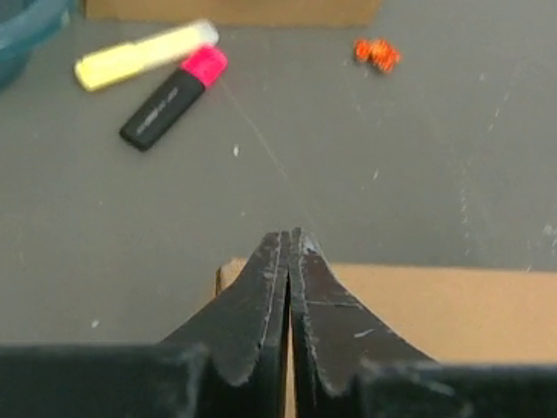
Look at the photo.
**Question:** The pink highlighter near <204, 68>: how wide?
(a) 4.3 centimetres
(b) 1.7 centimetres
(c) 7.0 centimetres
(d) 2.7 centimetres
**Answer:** (d)

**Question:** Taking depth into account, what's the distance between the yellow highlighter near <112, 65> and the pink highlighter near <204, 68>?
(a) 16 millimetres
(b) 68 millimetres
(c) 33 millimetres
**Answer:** (b)

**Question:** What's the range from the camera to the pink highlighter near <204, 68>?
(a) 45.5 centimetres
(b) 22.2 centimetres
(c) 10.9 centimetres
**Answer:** (a)

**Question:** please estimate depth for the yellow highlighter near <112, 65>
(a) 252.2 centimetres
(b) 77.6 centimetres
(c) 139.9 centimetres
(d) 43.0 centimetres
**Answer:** (d)

